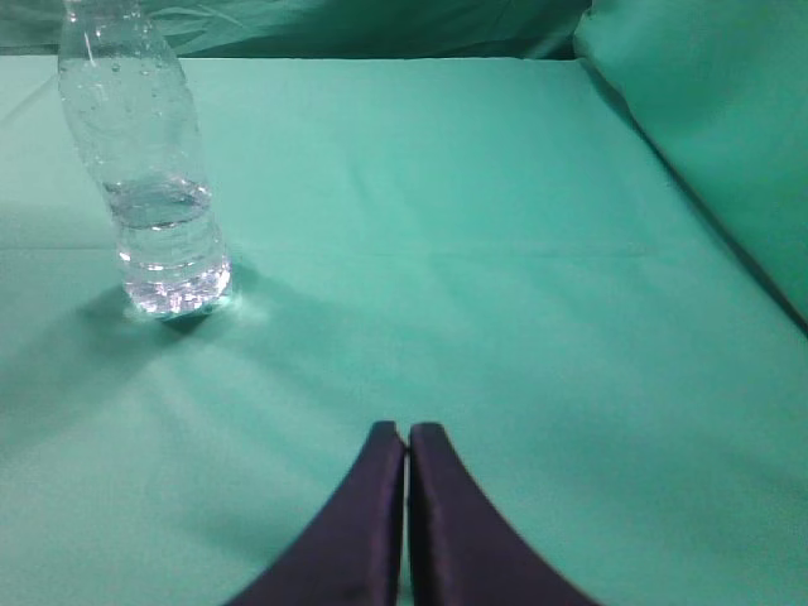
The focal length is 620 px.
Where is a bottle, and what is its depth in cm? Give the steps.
Position in the image: (128, 104)
Endpoints: (86, 167), (198, 139)
Size in pixels = √((198 - 86)² + (167 - 139)²) = 115 px
Actual size ≈ 5.0 cm
Depth = focal length × actual size / size in pixels = 620 × 5.0 / 115 = 27.0 cm
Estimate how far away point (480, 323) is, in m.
0.326
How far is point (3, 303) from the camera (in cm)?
34.7
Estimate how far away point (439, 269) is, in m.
0.363
